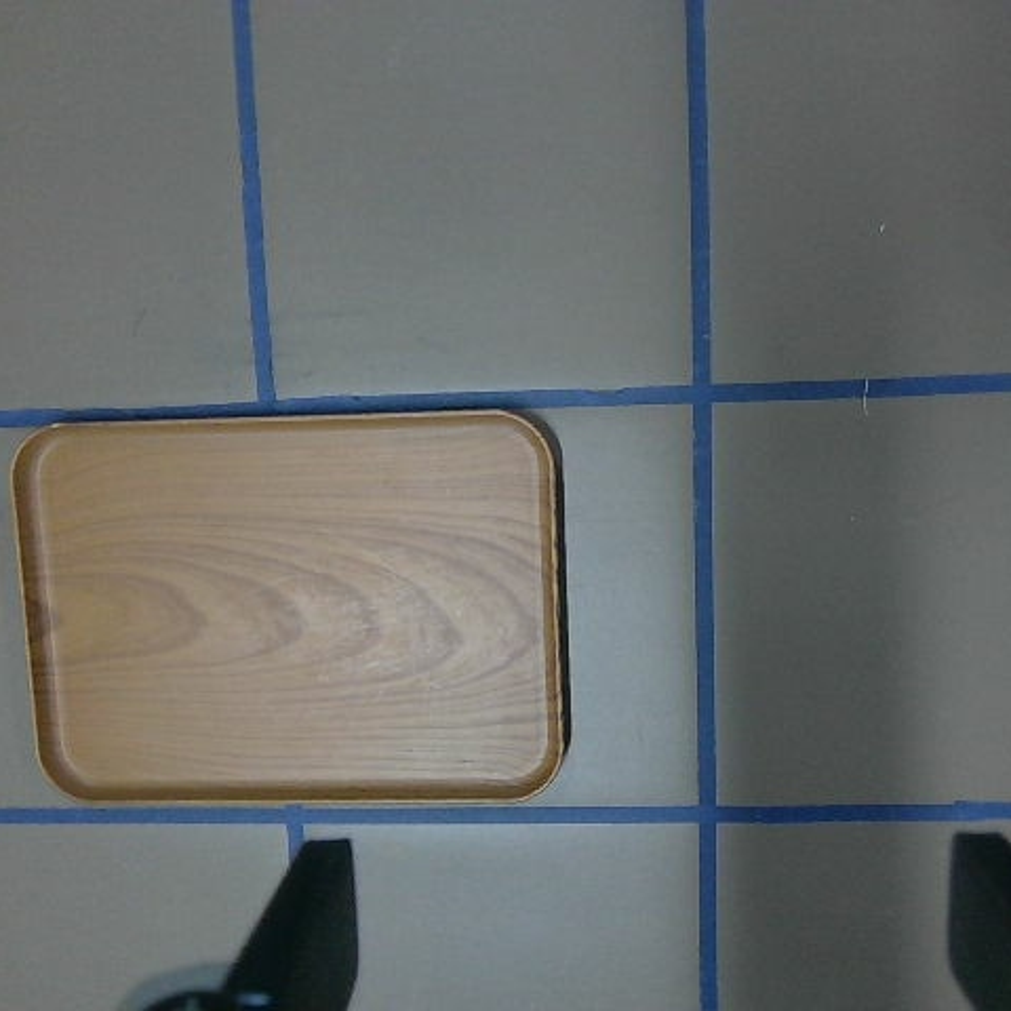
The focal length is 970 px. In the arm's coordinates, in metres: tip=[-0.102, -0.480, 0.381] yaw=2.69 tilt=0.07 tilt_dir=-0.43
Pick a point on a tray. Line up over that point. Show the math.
Tray: at (285, 609)
Spot straight below the gripper: (641, 537)
Gap right in the picture ≈ -0.204 m
Gap up in the picture ≈ -0.041 m
Picture right, in the arm's axes = (cos(yaw), sin(yaw)) = (cos(2.69), sin(2.69)) = (-0.900, 0.436)
Picture up, in the arm's axes = (-sin(yaw), cos(yaw)) = (-0.436, -0.900)
Move = gap right × picture right + gap up × picture up = -0.204 × (-0.900, 0.436) + (-0.041) × (-0.436, -0.900) = (0.201, -0.052) m
Goal = tip + move = (-0.102, -0.480) + (0.201, -0.052) = (0.099, -0.532) m
Length of the move = √(0.201² + (-0.052)²) = 0.208 m
Lined up to begin with (within 0.02 m)? 0.208 ≥ 0.02, so no
